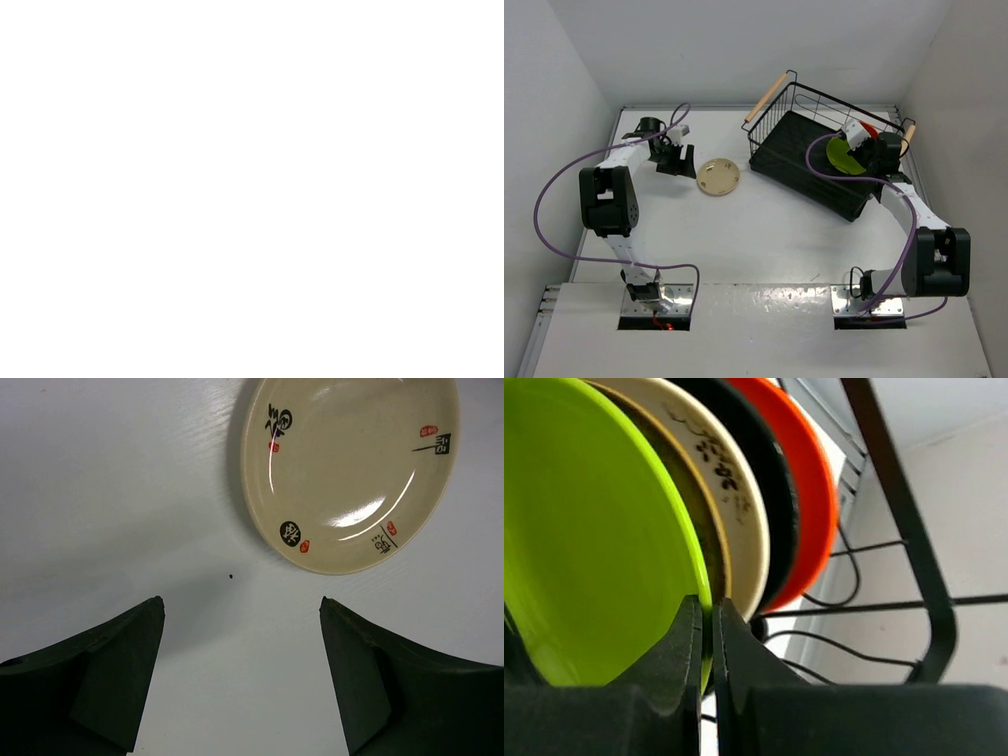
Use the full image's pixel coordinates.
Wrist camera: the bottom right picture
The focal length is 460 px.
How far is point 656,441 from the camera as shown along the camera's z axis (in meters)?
0.172

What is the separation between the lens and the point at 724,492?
197 millimetres

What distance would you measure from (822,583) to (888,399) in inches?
9.01

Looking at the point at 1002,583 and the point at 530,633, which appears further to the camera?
the point at 1002,583

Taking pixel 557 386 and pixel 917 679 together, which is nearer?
pixel 557 386

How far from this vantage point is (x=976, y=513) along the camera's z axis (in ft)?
1.543

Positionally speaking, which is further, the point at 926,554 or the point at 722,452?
the point at 926,554

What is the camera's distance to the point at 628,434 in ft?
0.448

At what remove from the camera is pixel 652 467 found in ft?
0.448

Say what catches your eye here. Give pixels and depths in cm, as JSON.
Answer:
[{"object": "black plate", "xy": [769, 490], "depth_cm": 20.4}, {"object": "cream plate", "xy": [726, 472], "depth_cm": 19.5}, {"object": "brown plate", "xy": [706, 530], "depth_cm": 17.6}, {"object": "orange-red plate", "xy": [806, 490], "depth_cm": 22.5}]

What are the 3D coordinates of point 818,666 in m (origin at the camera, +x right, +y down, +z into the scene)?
(0.063, 0.103, 0.488)

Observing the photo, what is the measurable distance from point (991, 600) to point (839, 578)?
0.897ft

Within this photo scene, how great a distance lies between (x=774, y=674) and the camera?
0.087 m

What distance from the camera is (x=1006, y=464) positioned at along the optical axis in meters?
0.474

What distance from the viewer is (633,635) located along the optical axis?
0.593ft

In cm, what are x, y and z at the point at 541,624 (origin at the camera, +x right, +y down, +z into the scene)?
(-10.4, 2.8, 21.6)

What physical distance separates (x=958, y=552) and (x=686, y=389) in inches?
13.88

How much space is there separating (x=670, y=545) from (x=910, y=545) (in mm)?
149
